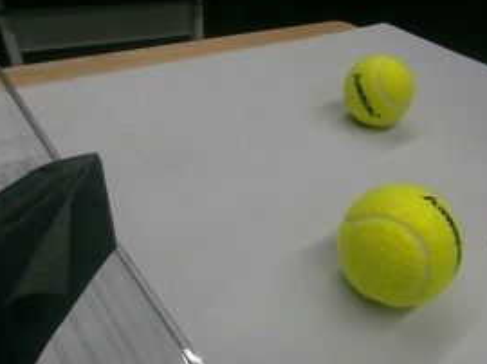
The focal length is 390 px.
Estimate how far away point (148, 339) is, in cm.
19.1
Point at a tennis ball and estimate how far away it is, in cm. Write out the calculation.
Pixel: (399, 233)
Edges: (400, 184), (400, 307)
Span in the image = 307 - 184 = 123 px
True span ≈ 6.3 cm
Distance from the camera = focal length · true span / span in the image = 390 · 6.3 / 123 = 20.0 cm
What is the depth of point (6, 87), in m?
0.221
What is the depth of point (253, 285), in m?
0.224
